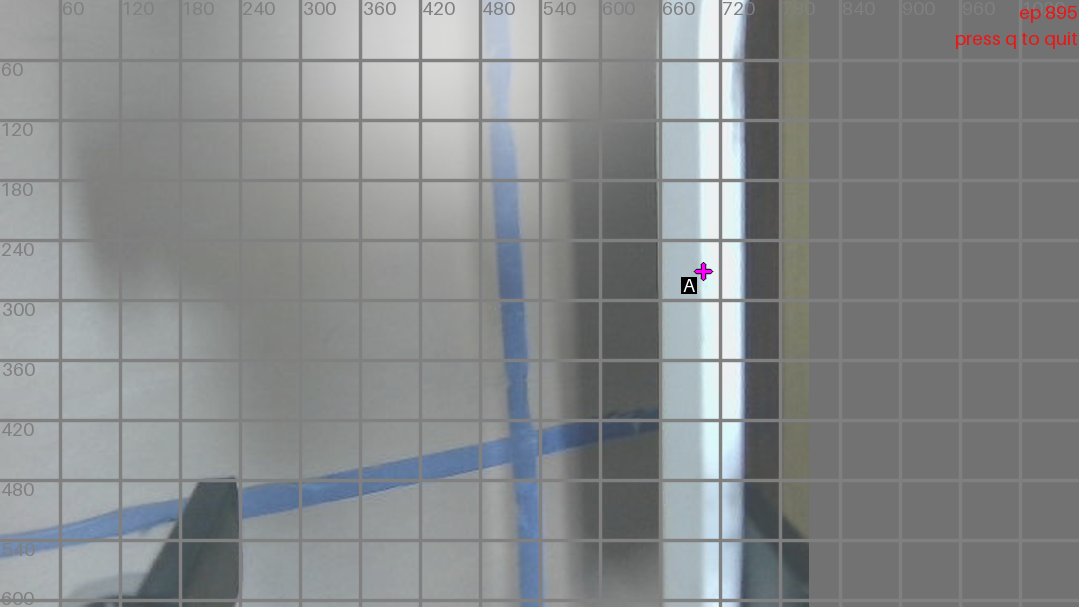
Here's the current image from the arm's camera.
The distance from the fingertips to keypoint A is 0.069 meters.
